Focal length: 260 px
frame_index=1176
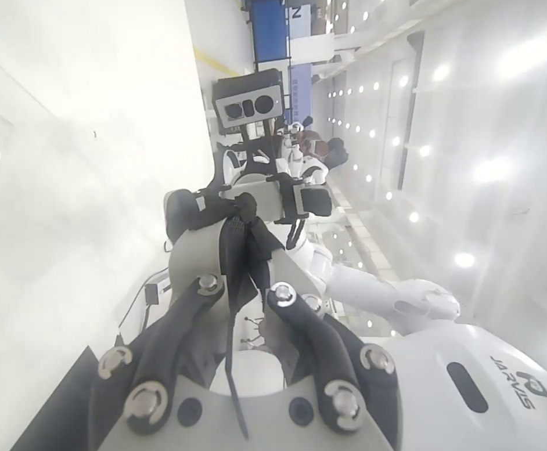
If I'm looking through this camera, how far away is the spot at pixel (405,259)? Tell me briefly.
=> 5.77 meters, roughly.
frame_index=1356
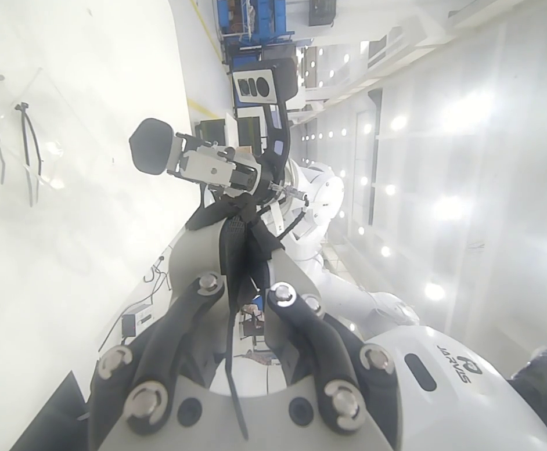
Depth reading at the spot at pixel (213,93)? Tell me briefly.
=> That's 4.54 meters.
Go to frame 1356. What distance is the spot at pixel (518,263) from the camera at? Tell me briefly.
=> 3.91 meters from the camera.
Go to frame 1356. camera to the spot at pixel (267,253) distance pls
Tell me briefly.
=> Its depth is about 0.12 meters.
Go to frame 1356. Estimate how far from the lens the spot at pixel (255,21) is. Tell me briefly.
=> Maybe 5.09 meters.
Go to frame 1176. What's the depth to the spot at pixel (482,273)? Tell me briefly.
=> Approximately 4.56 meters.
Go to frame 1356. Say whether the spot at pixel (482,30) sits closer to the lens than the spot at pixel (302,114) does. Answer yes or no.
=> Yes
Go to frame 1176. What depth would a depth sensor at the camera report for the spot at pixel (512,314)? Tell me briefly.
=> I'd estimate 4.23 meters.
